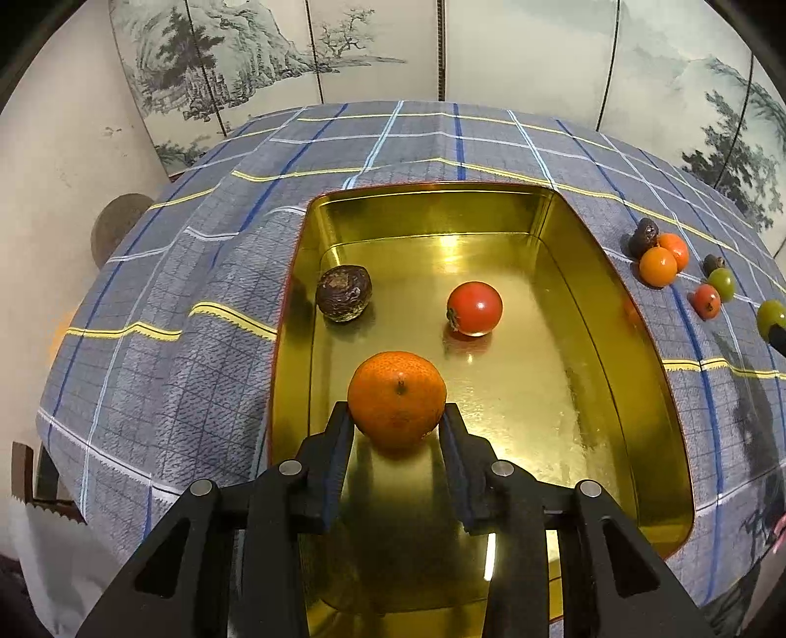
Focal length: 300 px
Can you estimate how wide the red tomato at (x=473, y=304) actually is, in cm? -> Around 3.1 centimeters, I'd say.
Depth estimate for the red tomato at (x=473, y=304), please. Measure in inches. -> The red tomato at (x=473, y=304) sits about 6.1 inches away.
